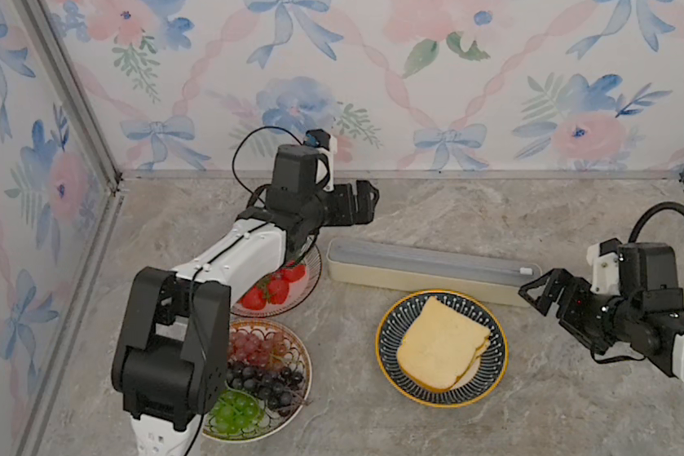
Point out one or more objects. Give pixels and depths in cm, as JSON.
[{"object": "plate of grapes", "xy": [273, 370], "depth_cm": 92.9}]
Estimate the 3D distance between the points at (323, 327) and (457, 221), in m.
0.341
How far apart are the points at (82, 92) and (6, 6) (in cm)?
20.2
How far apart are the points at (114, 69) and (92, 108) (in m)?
0.105
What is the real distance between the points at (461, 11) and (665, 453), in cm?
75.4
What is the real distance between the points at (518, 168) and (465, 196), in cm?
14.1
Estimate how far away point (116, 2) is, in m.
0.984
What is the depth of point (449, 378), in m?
0.914
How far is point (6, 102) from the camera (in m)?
0.920
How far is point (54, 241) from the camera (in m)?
1.077
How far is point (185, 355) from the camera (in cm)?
56.2
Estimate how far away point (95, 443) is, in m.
0.893
